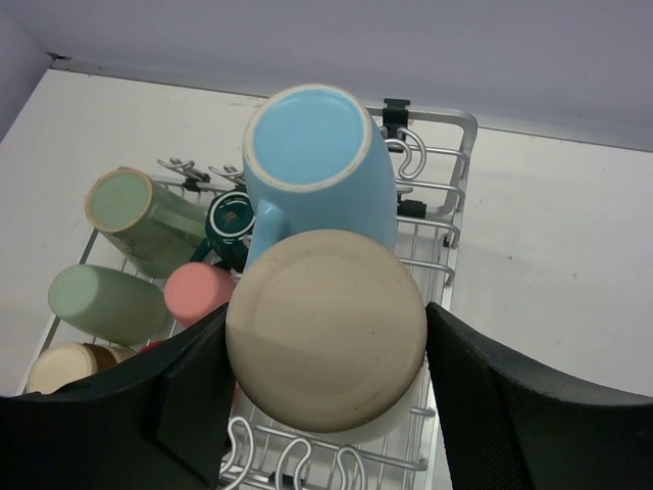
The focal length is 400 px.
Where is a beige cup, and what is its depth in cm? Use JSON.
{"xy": [66, 362], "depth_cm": 36.9}
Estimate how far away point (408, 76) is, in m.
0.567
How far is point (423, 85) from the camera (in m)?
0.573
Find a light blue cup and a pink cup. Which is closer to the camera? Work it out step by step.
Light blue cup: at (316, 157), depth ≈ 16.8 cm
Pink cup: at (198, 288), depth ≈ 36.1 cm
Compare the depths: 16.8 < 36.1
Closer to the camera: light blue cup
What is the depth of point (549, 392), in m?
0.060
